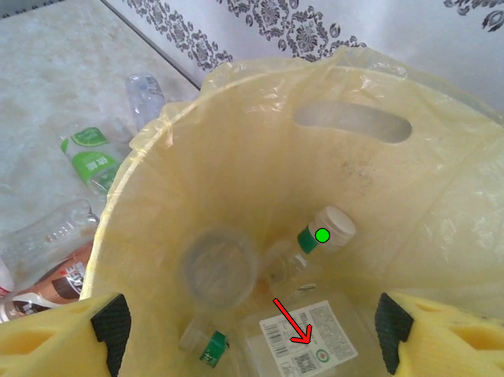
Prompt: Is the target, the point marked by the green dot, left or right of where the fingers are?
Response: right

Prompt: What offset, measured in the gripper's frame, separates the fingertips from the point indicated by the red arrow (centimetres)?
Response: right by 5.2; down by 17.9; forward by 12.9

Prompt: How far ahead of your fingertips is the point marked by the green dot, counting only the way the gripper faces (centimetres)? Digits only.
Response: 19.1

